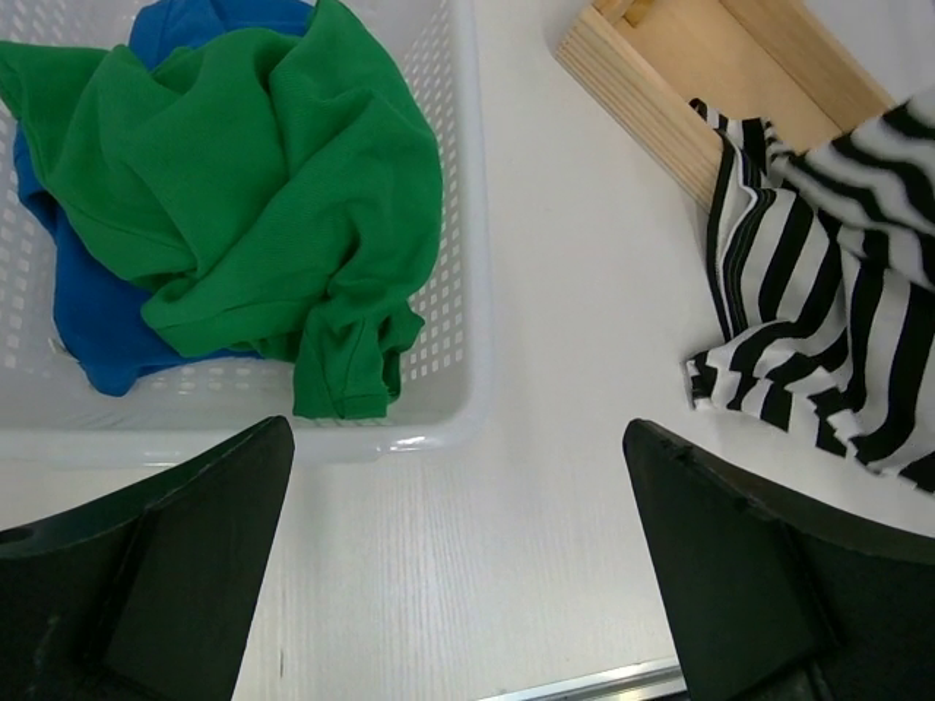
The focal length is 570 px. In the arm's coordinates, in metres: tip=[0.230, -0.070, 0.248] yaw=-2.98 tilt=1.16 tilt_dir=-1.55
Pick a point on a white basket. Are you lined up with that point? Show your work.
White basket: pixel (183, 409)
Where the gripper would land if it went straight down: (349, 478)
Error right in the image ≈ -0.103 m
Error up in the image ≈ 0.037 m
Image right, in the arm's axes = (cos(yaw), sin(yaw)) = (cos(-2.98), sin(-2.98)) = (-0.987, -0.161)
Image up, in the arm's axes = (-sin(yaw), cos(yaw)) = (0.161, -0.987)
Move = error right · image right + error up · image up = -0.103 · (-0.987, -0.161) + 0.037 · (0.161, -0.987) = (0.108, -0.020) m
New position = tip + move = (0.230, -0.070) + (0.108, -0.020) = (0.338, -0.090) m
Length of the move = √(0.108² + (-0.020)²) = 0.110 m
Lined up (within 0.02 m)? 0.110 ≥ 0.02, so no
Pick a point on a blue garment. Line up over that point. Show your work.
Blue garment: pixel (102, 327)
Where the gripper would land if it went straight down: (349, 478)
Error right in the image ≈ -0.143 m
Error up in the image ≈ 0.073 m
Image right, in the arm's axes = (cos(yaw), sin(yaw)) = (cos(-2.98), sin(-2.98)) = (-0.987, -0.161)
Image up, in the arm's axes = (-sin(yaw), cos(yaw)) = (0.161, -0.987)
Move = error right · image right + error up · image up = -0.143 · (-0.987, -0.161) + 0.073 · (0.161, -0.987) = (0.153, -0.049) m
New position = tip + move = (0.230, -0.070) + (0.153, -0.049) = (0.383, -0.119) m
Length of the move = √(0.153² + (-0.049)²) = 0.161 m
Lined up before moving (within 0.02 m)? 0.161 ≥ 0.02, so no
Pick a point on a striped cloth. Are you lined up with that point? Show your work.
Striped cloth: pixel (820, 254)
Where the gripper would land if it went straight down: (349, 478)
Error right in the image ≈ 0.353 m
Error up in the image ≈ 0.184 m
Image right, in the arm's axes = (cos(yaw), sin(yaw)) = (cos(-2.98), sin(-2.98)) = (-0.987, -0.161)
Image up, in the arm's axes = (-sin(yaw), cos(yaw)) = (0.161, -0.987)
Move = error right · image right + error up · image up = 0.353 · (-0.987, -0.161) + 0.184 · (0.161, -0.987) = (-0.319, -0.238) m
New position = tip + move = (0.230, -0.070) + (-0.319, -0.238) = (-0.089, -0.308) m
Length of the move = √((-0.319)² + (-0.238)²) = 0.398 m
Lined up (within 0.02 m)? 0.398 ≥ 0.02, so no
